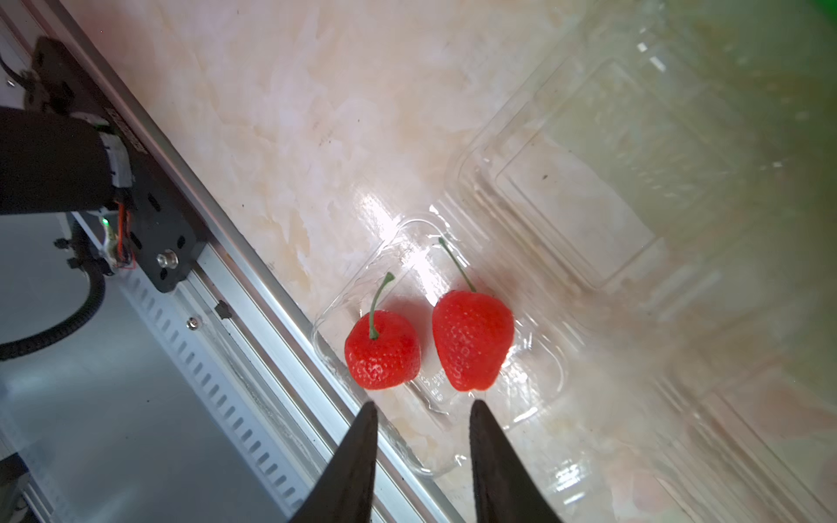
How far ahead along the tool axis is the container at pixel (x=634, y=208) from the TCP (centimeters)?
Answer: 6.1
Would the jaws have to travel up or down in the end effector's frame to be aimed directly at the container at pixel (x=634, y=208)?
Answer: up
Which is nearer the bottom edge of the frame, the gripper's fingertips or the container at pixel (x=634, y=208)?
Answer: the gripper's fingertips
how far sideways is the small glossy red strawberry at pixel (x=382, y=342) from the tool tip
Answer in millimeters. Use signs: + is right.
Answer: -19
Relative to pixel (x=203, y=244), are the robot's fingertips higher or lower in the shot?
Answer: lower
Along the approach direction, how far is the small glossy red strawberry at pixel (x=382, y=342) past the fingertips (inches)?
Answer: 2.0
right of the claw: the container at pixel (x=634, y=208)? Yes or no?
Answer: yes
